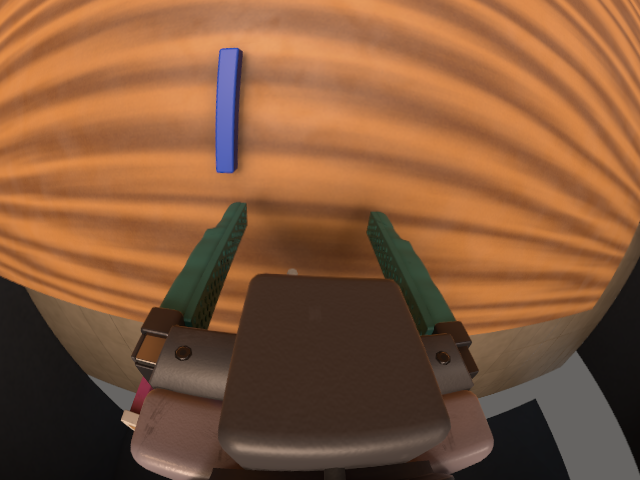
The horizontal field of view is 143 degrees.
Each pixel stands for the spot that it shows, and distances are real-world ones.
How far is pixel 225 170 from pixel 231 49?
0.282 ft

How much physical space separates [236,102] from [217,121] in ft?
0.060

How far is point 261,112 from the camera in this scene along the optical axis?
0.163 m

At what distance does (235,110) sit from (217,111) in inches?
0.49

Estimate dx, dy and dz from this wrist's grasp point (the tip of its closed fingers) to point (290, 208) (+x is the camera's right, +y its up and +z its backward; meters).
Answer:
(-0.016, 0.010, -0.035)

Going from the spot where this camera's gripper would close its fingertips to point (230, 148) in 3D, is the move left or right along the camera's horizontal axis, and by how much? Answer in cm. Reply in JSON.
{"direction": "left", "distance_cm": 5.4}

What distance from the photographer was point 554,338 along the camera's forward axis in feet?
7.210

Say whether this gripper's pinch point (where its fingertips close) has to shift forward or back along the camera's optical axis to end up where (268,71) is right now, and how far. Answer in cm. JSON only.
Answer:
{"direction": "back", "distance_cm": 2.0}

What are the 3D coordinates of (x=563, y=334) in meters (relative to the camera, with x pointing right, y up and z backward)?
(3.352, -1.301, -2.206)

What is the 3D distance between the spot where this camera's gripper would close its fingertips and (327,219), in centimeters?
4.3

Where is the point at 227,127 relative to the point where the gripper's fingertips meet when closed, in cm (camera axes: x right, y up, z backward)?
(-5.5, 6.1, 1.4)

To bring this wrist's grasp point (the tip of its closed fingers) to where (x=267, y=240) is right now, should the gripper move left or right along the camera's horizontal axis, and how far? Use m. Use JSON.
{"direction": "left", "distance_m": 0.037}

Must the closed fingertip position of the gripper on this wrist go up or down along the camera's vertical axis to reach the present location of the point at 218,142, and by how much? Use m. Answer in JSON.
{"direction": "up", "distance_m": 0.053}

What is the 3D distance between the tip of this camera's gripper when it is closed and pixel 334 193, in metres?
0.041

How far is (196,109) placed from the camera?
157 millimetres

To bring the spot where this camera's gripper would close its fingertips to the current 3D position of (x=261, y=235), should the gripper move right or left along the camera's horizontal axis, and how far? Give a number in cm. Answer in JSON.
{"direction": "left", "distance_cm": 4.2}

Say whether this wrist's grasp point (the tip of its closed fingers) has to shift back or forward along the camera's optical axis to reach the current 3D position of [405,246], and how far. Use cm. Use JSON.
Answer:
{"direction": "back", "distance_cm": 3.9}

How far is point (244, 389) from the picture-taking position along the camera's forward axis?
0.028m

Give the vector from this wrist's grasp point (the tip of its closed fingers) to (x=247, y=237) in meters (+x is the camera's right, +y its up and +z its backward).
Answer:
(-0.055, -0.013, -0.046)

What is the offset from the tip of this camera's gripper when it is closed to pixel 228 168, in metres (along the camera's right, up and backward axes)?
(-0.057, 0.036, -0.001)
